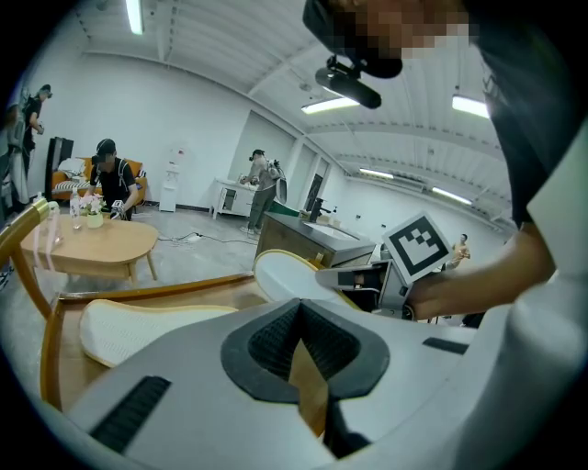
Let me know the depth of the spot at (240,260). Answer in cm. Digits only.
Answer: 157
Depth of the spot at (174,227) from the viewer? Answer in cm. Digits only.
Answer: 161
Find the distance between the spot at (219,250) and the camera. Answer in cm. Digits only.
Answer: 159
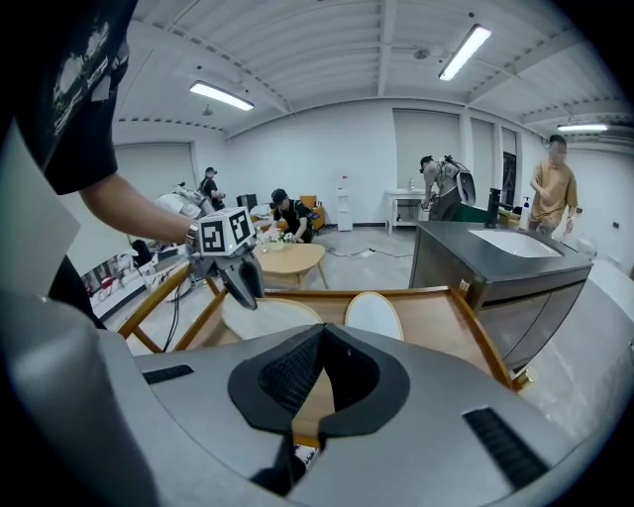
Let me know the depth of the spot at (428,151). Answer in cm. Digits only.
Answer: 231
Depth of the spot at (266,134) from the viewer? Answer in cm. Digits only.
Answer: 282
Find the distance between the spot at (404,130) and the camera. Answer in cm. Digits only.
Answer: 227
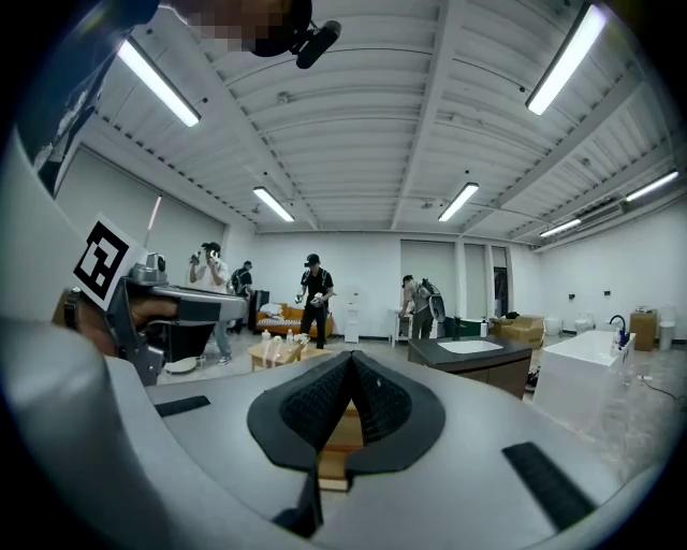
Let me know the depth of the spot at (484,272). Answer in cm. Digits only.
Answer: 370
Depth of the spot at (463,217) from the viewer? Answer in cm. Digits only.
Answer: 315
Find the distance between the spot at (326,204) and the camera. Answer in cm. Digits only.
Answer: 317
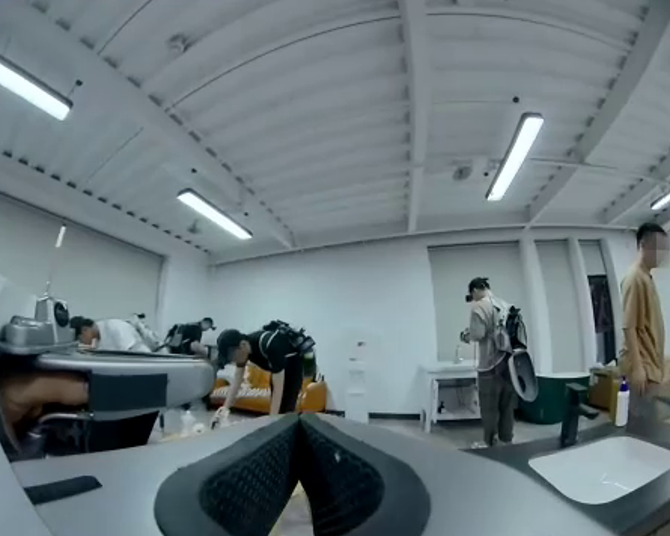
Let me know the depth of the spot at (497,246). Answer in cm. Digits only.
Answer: 329
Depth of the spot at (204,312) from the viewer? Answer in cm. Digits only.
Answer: 390
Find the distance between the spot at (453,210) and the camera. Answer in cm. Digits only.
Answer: 314
